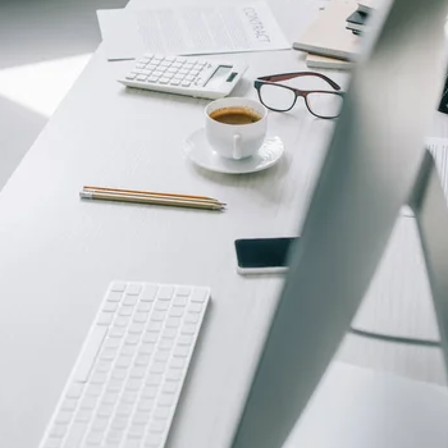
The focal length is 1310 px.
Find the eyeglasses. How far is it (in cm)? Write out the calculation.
Location: (291, 95)
Edges: (255, 86), (342, 101)
Apparent size = √((342 − 255)² + (101 − 86)²) = 88 px
Real size ≈ 13.2 cm
Depth = focal length × real size / apparent size = 1310 × 13.2 / 88 = 196.5 cm
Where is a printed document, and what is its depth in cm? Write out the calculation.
Location: (190, 31)
Edges: (103, 33), (279, 28)
Apparent size = √((279 − 103)² + (33 − 28)²) = 176 px
Real size ≈ 29.3 cm
Depth = focal length × real size / apparent size = 1310 × 29.3 / 176 = 218.1 cm
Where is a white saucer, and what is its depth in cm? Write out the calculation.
Location: (229, 165)
Edges: (186, 152), (279, 158)
Apparent size = √((279 − 186)² + (158 − 152)²) = 93 px
Real size ≈ 12.9 cm
Depth = focal length × real size / apparent size = 1310 × 12.9 / 93 = 181.7 cm
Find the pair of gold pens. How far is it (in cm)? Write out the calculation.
Location: (150, 197)
Edges: (80, 192), (225, 205)
Apparent size = √((225 − 80)² + (205 − 192)²) = 146 px
Real size ≈ 19.2 cm
Depth = focal length × real size / apparent size = 1310 × 19.2 / 146 = 172.3 cm
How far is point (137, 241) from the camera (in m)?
1.647
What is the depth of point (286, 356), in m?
1.054
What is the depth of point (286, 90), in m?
1.986
